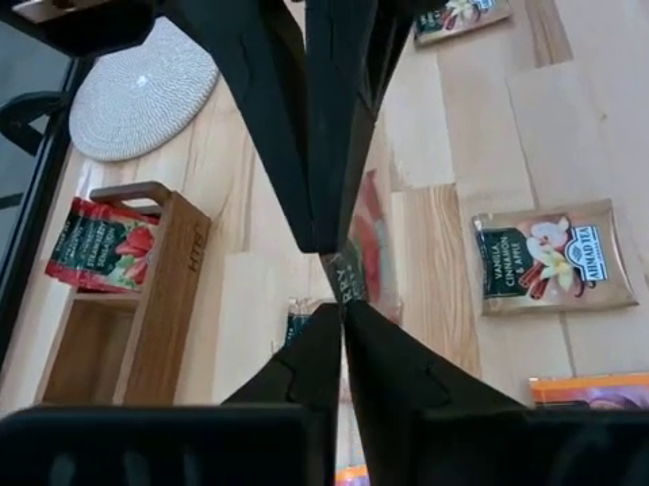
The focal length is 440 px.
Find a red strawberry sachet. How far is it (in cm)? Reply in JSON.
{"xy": [102, 254], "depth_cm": 31.8}
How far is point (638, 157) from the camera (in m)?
0.257
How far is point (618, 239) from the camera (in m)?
0.241
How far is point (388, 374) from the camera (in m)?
0.069
